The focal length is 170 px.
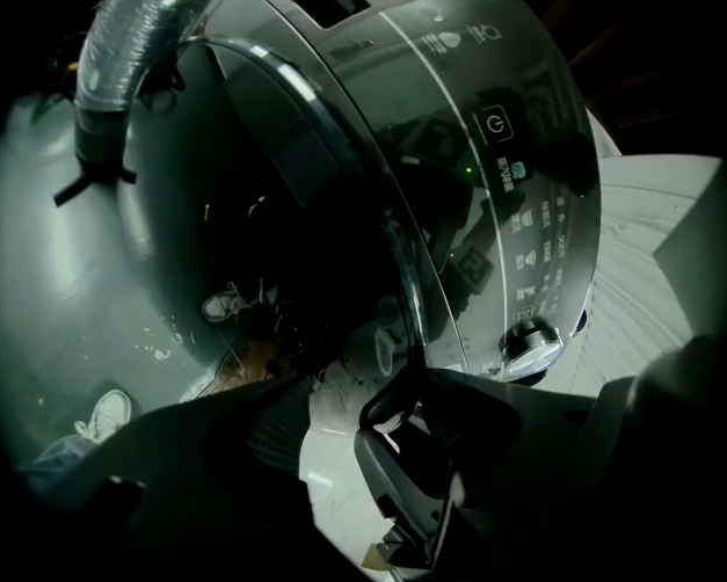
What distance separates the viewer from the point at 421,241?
0.324 ft

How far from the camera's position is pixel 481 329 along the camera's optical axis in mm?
130

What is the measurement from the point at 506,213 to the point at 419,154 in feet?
0.188

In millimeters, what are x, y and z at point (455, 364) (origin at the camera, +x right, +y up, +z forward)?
(98, -79, 167)

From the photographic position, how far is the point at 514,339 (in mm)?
131

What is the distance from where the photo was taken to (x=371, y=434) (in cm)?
11.3

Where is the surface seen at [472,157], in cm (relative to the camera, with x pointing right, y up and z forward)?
(5.4, 6.6, 6.5)

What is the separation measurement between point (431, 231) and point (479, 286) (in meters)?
0.053

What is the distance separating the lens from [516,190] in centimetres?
6.7

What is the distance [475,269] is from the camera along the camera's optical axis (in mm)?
100

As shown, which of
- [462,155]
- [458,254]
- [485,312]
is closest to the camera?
[462,155]

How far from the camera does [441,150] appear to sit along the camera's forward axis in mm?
67

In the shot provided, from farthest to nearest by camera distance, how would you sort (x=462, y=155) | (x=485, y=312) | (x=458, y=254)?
(x=485, y=312), (x=458, y=254), (x=462, y=155)

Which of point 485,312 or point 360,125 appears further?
point 485,312

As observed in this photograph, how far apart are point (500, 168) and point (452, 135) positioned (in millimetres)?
30

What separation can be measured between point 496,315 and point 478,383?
9.3cm

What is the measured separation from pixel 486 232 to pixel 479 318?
0.070 m

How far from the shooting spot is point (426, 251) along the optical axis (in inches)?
3.99

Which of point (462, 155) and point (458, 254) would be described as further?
point (458, 254)

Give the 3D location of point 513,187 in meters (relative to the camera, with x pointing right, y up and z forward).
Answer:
(0.079, 0.055, 0.067)

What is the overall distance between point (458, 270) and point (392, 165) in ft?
0.243

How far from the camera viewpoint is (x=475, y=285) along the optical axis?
0.107 m

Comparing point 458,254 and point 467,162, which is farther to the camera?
point 458,254
